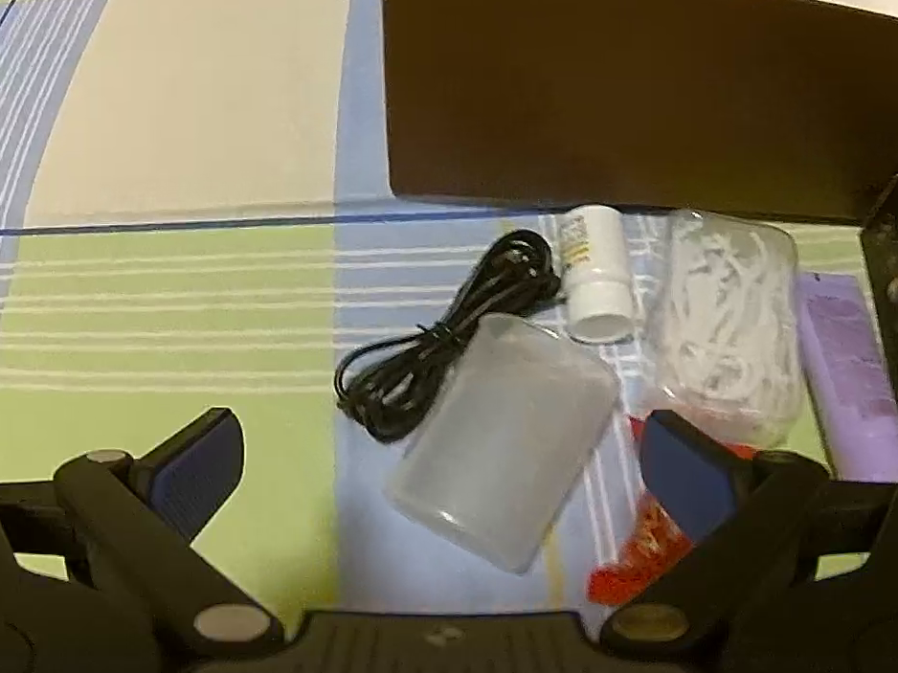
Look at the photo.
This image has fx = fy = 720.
Query: Imagine a barrier running down the right edge of the frame. Which would be nearer to it sideways, the purple tube near <850, 367> or the red packet near <644, 549>?
Options: the red packet | the purple tube
Result: the purple tube
Query: Assuming x increases rightward, does the small white bottle near <596, 271> have a smaller x-coordinate than the image's centre pixel?
Options: no | yes
Result: no
Query: Suppose the image is mirrored across its vertical midline. Is the purple tube near <850, 367> then right or left of centre?
Options: right | left
Result: left
Query: Suppose a sheet of paper hides the photo's right half. Would most of the big brown box near <730, 89> be hidden?
Options: no | yes
Result: yes
